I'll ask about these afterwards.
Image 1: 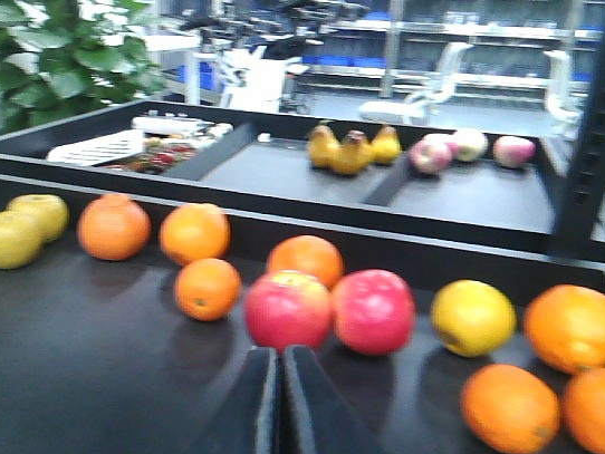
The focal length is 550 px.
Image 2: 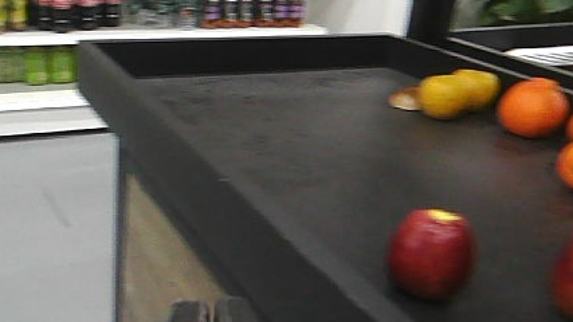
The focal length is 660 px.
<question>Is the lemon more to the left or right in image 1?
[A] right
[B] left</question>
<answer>A</answer>
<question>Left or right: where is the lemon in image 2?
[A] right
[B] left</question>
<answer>A</answer>
